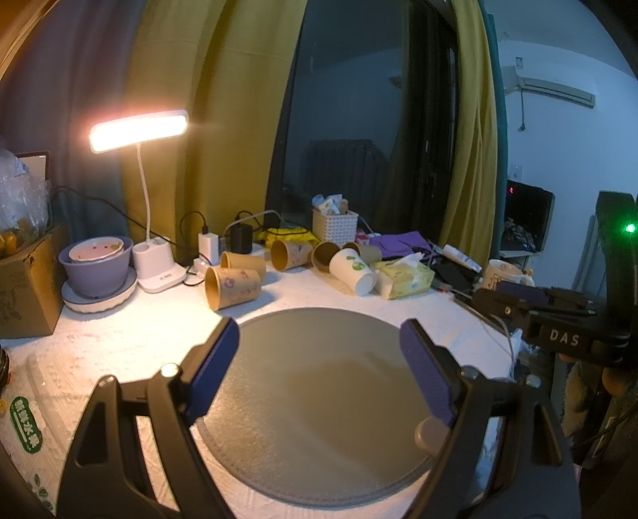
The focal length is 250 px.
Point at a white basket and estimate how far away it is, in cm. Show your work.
Position in the image: (337, 229)
Endpoints: (312, 228), (357, 229)
Span in pixels = √((357 − 312)² + (229 − 228)²) = 45 px
True span ≈ 12.0 cm
Depth = focal length × true span / span in pixels = 250 × 12.0 / 45 = 66.7 cm
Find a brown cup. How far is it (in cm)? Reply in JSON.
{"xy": [229, 287], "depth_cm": 36.2}
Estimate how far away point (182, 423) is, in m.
0.051
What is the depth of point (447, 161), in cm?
101.6
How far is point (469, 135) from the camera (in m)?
0.892
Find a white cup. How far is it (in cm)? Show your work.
Position in the image: (346, 267)
Endpoints: (334, 255), (373, 286)
Span in pixels = √((373 − 334)² + (286 − 255)²) = 50 px
True span ≈ 10.3 cm
Depth = focal length × true span / span in pixels = 250 × 10.3 / 50 = 51.5 cm
